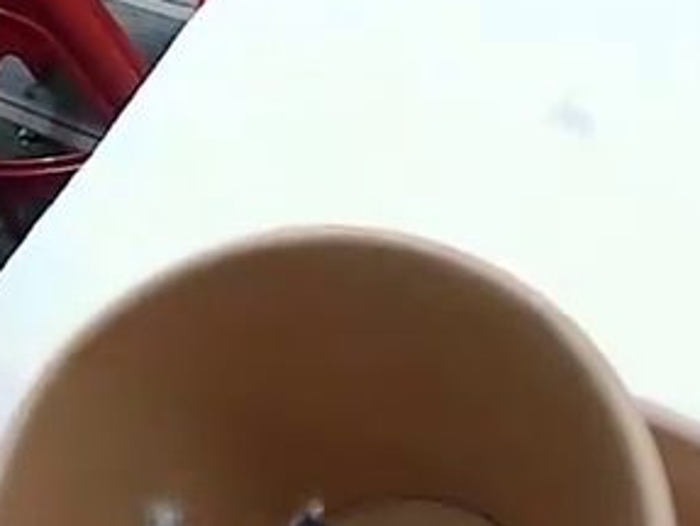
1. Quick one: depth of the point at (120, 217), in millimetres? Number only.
303
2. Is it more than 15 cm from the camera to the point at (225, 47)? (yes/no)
yes
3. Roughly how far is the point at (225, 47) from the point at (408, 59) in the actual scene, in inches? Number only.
2.1
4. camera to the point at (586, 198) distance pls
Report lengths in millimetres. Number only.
280
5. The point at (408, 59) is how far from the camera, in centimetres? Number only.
30.4
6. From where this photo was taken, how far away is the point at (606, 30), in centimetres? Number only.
29.7
